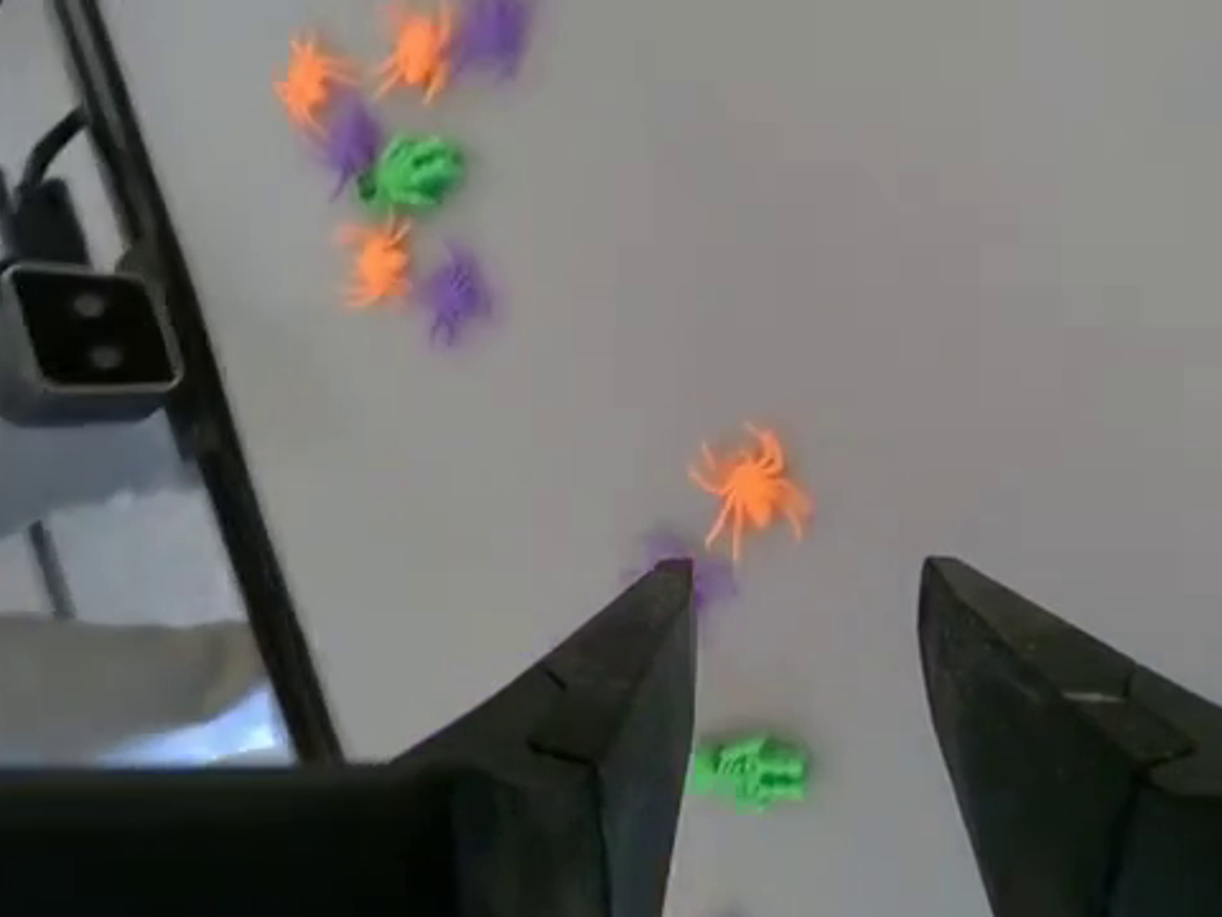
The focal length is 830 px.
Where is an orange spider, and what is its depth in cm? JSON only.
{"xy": [319, 72], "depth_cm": 24.1}
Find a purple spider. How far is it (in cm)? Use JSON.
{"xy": [456, 294], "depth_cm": 23.0}
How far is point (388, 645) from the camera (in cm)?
25.2
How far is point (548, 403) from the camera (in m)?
0.221
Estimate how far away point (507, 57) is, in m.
0.218
